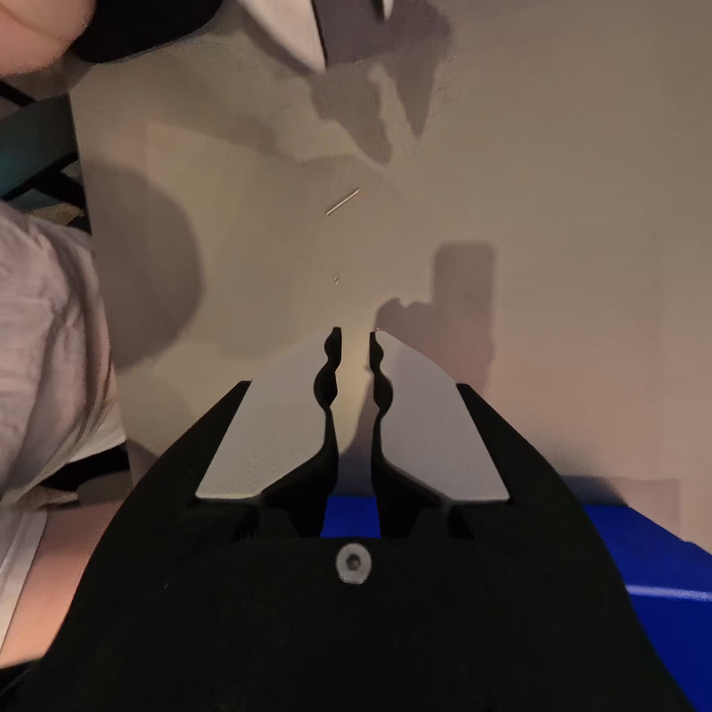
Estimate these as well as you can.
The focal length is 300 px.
- What is the depth value of the point at (126,237), in cm? Answer in a sentence.
- The camera is 31.0cm from the point at (126,237).
- I need to know: is the point at (697,365) over 15cm from the camera? (Y/N)
- Y
- Is the point at (183,483) less than 3cm away from where the picture was taken? (Y/N)
- N
- what depth is the point at (121,381) at
Give it in cm. Tell me briefly.
- About 32.6cm.
- What distance separates the point at (432,252) from the camera, in cm? Tell me briefly.
- 26.1cm or so.
- Compute the norm of the vector from the point at (183,483) to the point at (697,365). Give it in cm. Tell me briefly.
- approx 35.0cm
